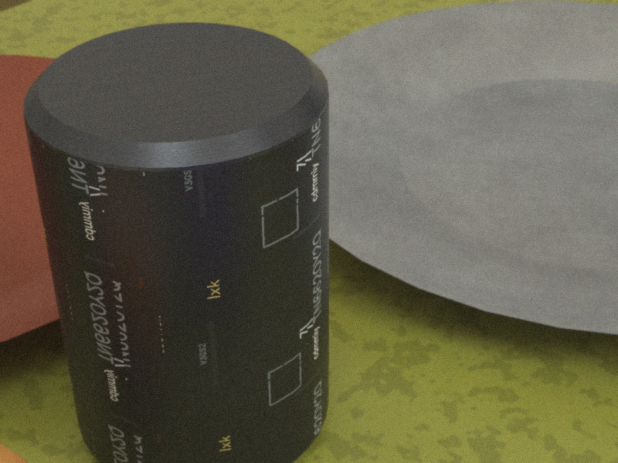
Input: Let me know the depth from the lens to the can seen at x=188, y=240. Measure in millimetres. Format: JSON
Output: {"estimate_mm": 243}
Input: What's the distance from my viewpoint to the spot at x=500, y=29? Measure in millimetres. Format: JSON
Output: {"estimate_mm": 518}
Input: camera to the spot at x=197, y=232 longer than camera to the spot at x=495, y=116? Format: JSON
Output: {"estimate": false}
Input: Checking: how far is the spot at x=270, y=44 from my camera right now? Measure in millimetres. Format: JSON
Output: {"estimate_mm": 276}
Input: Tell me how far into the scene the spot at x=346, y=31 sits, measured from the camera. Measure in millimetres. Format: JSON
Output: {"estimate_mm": 554}
